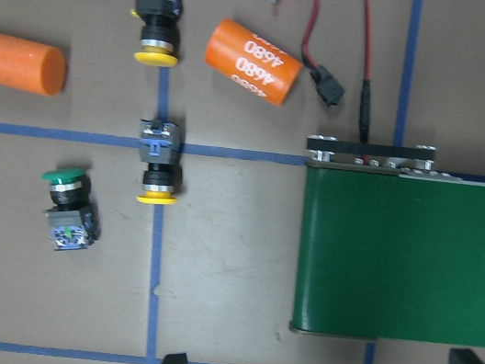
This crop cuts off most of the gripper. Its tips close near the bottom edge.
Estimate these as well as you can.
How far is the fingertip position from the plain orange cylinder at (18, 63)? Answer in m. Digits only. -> 0.373
